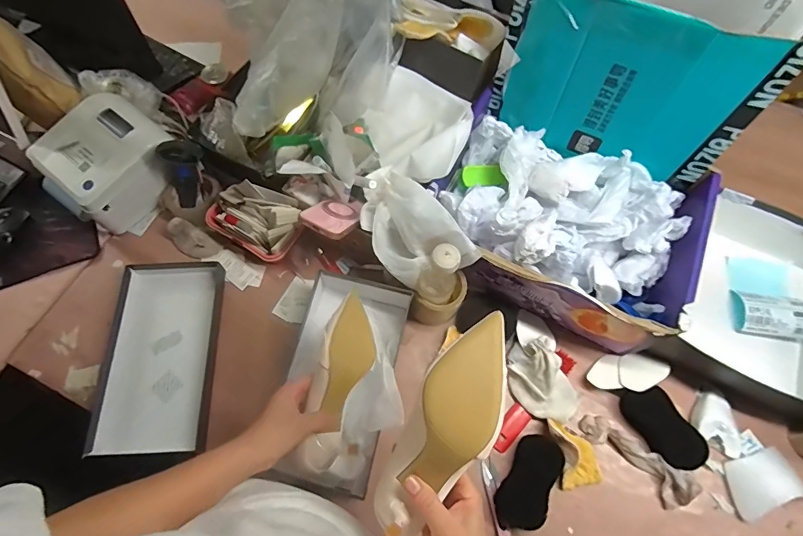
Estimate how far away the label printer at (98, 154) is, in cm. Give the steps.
Endpoints: (53, 126), (156, 207)
True span ~ 24.1 cm
Span in the image = sqrt((156 - 53)**2 + (207 - 126)**2) = 131 px
Focal length ~ 420 px
Depth = focal length * true span / span in the image = 420 * 24.1 / 131 = 77.3 cm
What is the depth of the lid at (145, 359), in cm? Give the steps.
Endpoints: (165, 263), (144, 454)
True span ~ 30.9 cm
Span in the image = sqrt((165 - 144)**2 + (454 - 263)**2) = 192 px
Depth = focal length * true span / span in the image = 420 * 30.9 / 192 = 67.6 cm
